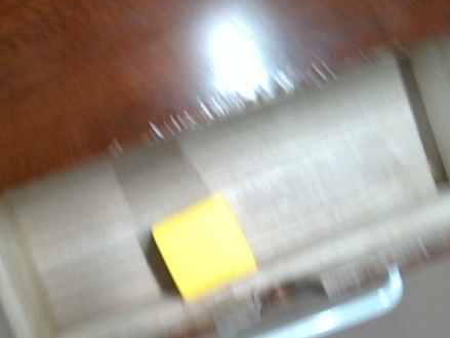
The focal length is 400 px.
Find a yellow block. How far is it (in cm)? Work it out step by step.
Location: (203, 247)
Opposite edges: (185, 210), (223, 286)
Apparent size = sqrt((223 - 185)**2 + (286 - 210)**2) = 85 px
Actual size ~ 5.8 cm
Depth = focal length * actual size / apparent size = 400 * 5.8 / 85 = 27.3 cm
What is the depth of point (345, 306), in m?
0.27
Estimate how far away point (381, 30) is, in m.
0.21
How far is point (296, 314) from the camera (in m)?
0.27
